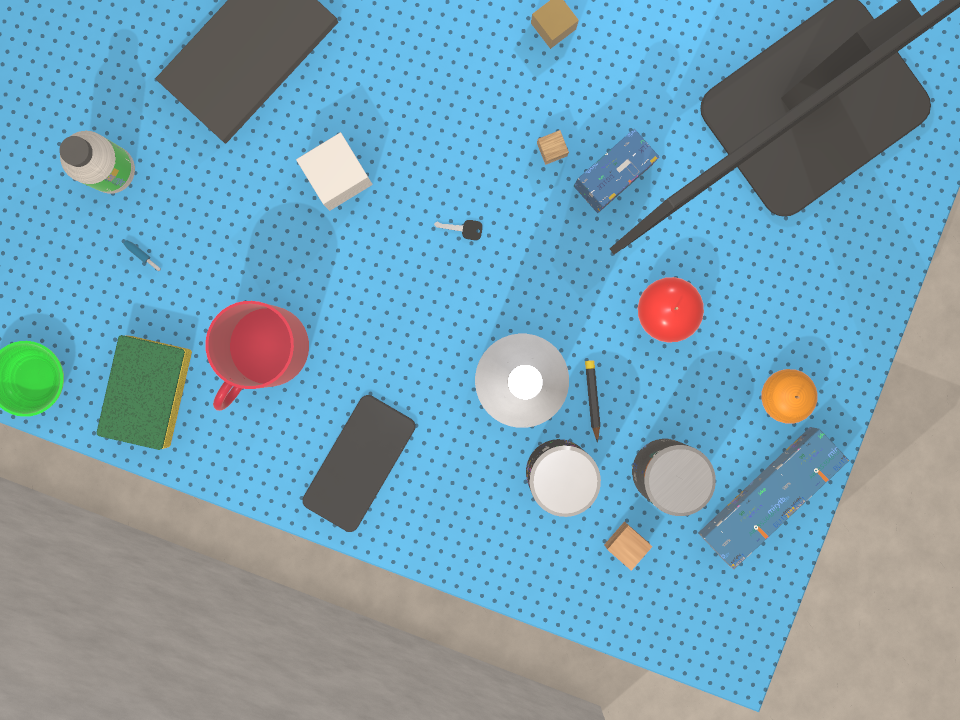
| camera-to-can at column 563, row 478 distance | 1.24m. |
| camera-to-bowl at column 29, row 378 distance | 1.34m. |
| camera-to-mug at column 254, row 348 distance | 1.34m. |
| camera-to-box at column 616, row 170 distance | 1.29m. |
